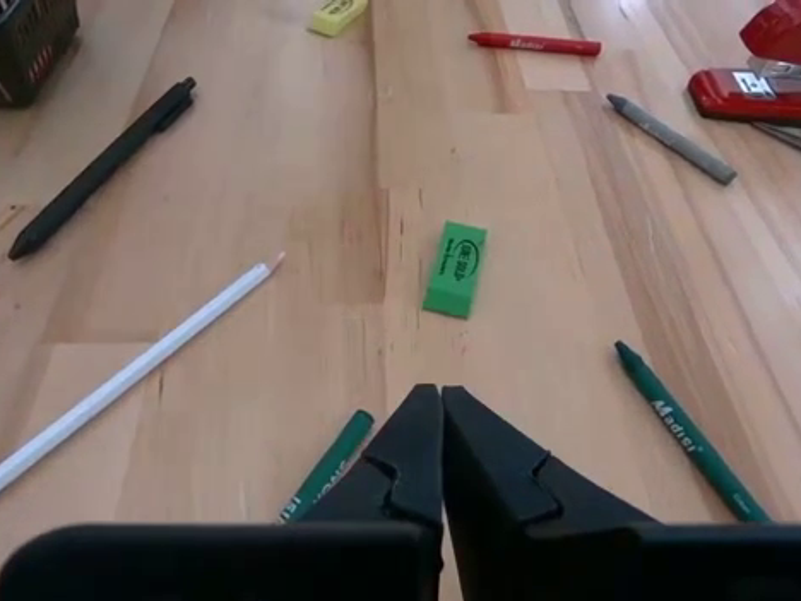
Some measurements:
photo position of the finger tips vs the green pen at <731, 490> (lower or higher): higher
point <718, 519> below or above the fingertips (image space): below
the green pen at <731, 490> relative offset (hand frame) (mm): right: 110, down: 72, forward: 65
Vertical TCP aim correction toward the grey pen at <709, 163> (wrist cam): up
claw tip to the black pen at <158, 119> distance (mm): 261
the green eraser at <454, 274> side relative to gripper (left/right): right
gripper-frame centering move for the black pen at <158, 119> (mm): left: 136, up: 48
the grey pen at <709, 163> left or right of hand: right
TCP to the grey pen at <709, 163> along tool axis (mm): 213
